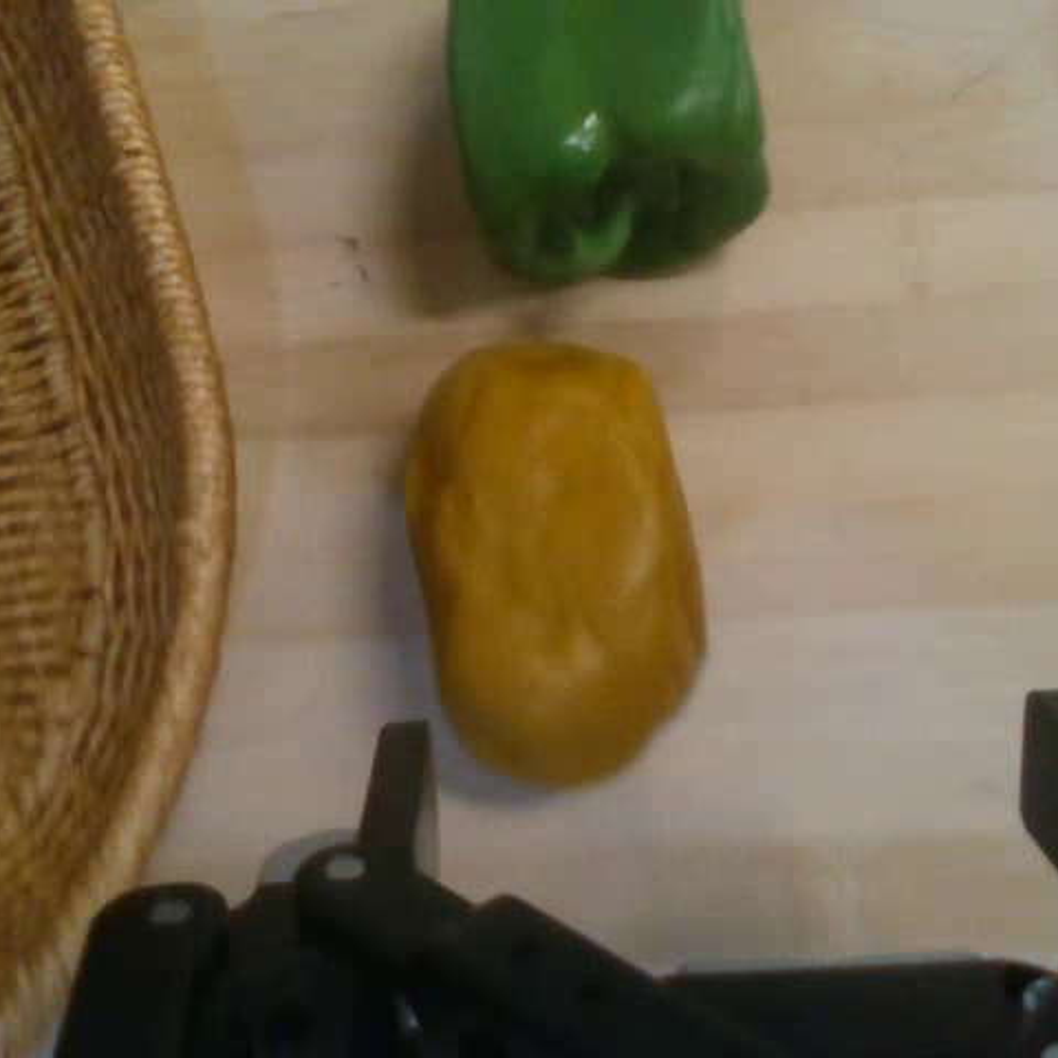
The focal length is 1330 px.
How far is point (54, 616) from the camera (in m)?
0.307
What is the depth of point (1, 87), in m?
0.329
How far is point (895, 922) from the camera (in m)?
0.289
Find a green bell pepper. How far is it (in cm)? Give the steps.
Position in the image: (607, 122)
Edge pixels: (459, 143), (765, 143)
Size in pixels = 765 - 459 = 306 px
Actual size ~ 6.4 cm
Depth = focal length * actual size / size in pixels = 1330 * 6.4 / 306 = 27.8 cm
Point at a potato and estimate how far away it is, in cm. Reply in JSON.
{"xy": [554, 554], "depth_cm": 26.3}
